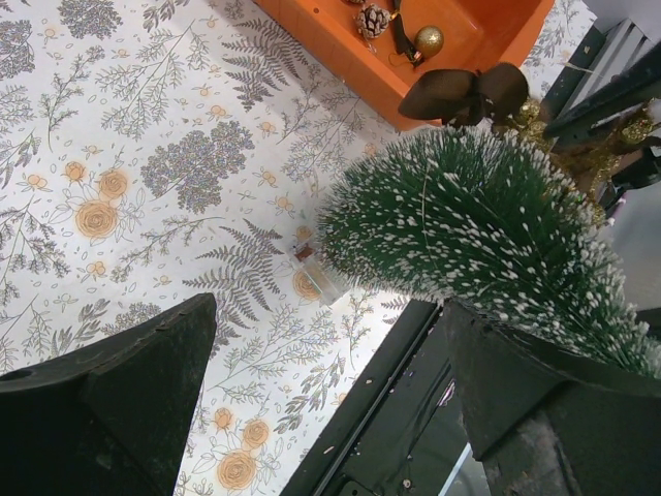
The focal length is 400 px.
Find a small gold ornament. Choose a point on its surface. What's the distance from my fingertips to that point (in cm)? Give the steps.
Where the fingertips would meet: pixel (326, 304), depth ≈ 14.9 cm
Small gold ornament: pixel (430, 38), depth ≈ 51.2 cm
Ahead = object depth - fingertip depth = 51.2 - 14.9 = 36.3 cm
Right of the fingertips ≈ 12.8 cm
Down from the fingertips ≈ -29.2 cm
Distance = √(ahead² + right² + down²) = √(36.3² + 12.8² + (-29.2)²) = 48.3 cm
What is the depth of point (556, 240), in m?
0.139
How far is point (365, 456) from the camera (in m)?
0.461
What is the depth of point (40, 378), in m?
0.069
